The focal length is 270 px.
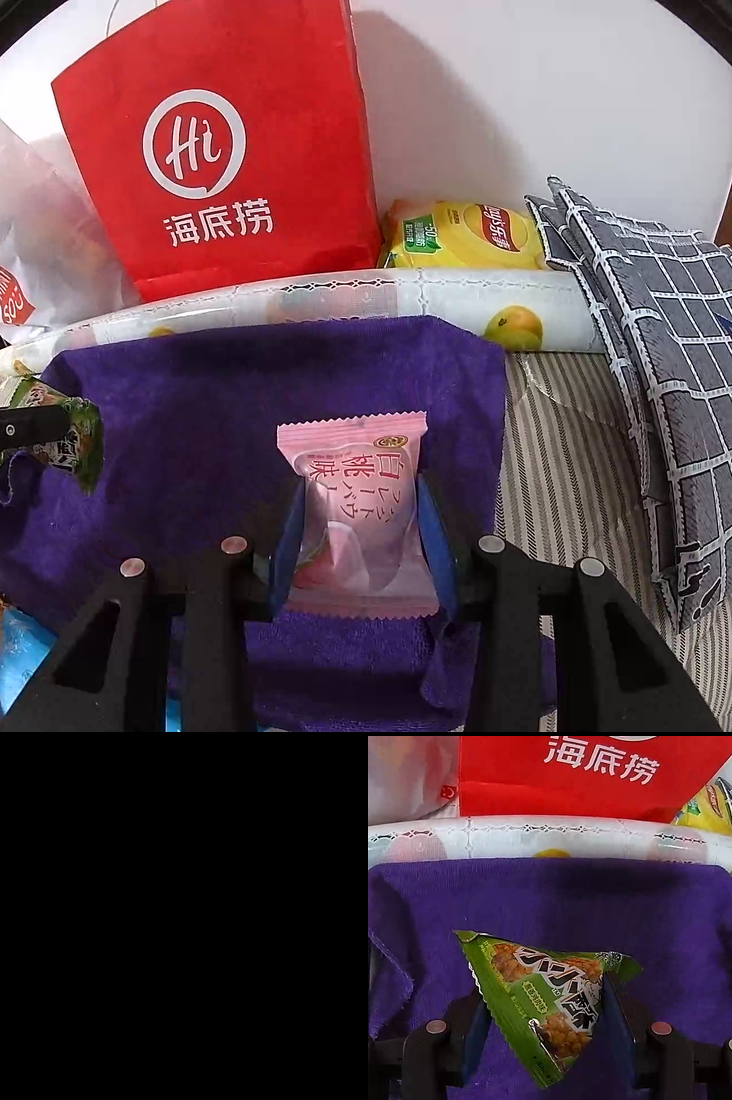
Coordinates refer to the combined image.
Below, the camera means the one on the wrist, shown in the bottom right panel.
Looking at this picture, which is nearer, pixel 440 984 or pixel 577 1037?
pixel 577 1037

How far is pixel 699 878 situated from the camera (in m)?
0.239

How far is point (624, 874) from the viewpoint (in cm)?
21.4

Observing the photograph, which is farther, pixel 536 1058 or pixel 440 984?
pixel 440 984

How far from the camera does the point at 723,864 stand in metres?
0.250

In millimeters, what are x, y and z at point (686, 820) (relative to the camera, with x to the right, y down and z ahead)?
(157, -111, 263)

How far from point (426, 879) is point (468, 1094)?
14.5cm

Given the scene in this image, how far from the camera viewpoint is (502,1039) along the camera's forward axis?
158mm

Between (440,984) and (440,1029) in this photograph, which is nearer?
(440,1029)

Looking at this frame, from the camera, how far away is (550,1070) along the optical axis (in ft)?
0.303

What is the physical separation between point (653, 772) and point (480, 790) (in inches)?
5.83

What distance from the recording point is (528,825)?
184 millimetres

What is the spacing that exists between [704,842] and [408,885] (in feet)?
0.899

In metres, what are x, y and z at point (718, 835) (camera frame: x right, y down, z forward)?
(0.195, -0.094, 0.254)

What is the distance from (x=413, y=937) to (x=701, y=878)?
265 millimetres

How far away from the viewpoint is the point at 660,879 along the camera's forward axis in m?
0.228

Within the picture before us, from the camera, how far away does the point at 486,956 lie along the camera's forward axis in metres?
0.105
